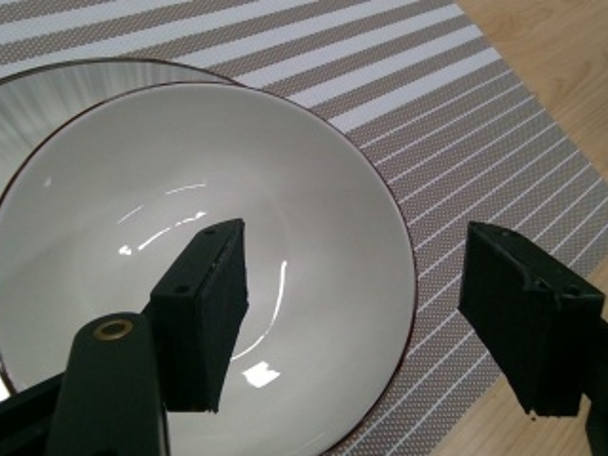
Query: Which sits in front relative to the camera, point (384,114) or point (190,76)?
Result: point (190,76)
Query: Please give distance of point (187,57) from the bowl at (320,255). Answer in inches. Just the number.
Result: 5.1
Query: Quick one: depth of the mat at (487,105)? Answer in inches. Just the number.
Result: 10.9
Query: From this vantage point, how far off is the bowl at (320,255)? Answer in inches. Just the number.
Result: 7.4
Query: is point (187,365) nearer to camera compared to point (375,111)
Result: Yes
